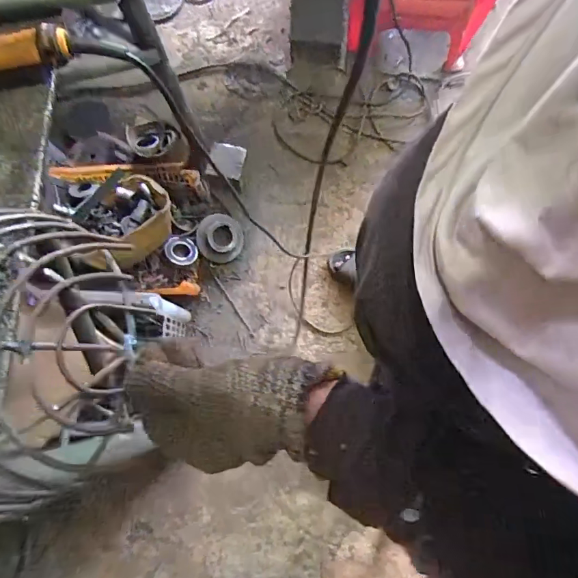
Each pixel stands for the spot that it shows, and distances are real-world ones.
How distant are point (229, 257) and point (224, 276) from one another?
0.188 feet

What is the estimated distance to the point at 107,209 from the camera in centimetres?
115.7

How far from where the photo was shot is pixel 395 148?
134.6 centimetres

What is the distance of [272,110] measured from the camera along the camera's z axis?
1.37m

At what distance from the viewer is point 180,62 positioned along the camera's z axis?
137.3 cm

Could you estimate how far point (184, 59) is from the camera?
137.6cm

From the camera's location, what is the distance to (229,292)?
1.28 metres

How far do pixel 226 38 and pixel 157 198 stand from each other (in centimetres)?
65.6

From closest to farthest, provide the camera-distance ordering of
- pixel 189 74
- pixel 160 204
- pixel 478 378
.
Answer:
1. pixel 478 378
2. pixel 160 204
3. pixel 189 74

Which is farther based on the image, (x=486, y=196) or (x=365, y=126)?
(x=365, y=126)

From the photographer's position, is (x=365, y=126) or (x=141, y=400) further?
(x=365, y=126)

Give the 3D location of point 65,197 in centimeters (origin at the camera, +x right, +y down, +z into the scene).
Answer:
(-60.0, -24.7, 118.6)

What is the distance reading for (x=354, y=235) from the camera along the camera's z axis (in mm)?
1290

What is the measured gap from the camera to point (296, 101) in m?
1.38

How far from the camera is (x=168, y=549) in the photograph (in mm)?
1196

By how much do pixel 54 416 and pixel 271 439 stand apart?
0.14m

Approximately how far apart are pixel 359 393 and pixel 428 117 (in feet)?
4.11

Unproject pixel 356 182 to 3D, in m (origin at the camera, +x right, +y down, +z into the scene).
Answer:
(0.209, -0.332, 1.371)

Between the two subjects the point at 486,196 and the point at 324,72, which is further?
the point at 324,72

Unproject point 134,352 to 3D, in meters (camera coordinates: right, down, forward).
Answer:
(-0.110, 0.045, 0.318)

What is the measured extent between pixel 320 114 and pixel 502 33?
49.19 inches

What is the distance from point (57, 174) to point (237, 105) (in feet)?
1.85

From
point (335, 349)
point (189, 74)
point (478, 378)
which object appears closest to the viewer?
point (478, 378)
